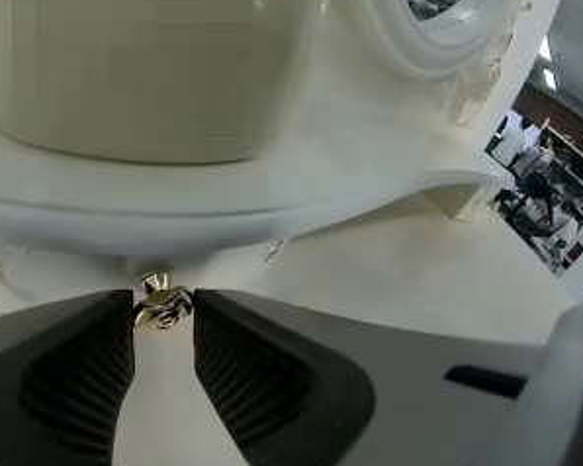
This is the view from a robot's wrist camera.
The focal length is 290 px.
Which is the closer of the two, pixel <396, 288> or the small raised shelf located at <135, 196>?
The small raised shelf located at <135, 196>.
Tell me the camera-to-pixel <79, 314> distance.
0.071 meters.
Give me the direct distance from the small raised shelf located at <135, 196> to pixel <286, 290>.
0.151 meters.
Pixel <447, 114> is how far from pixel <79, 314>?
0.506 meters.
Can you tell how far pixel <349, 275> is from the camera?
0.256 meters.
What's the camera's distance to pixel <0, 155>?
0.051 meters.
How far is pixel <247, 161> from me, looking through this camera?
0.111 meters.
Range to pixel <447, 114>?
0.434 meters.
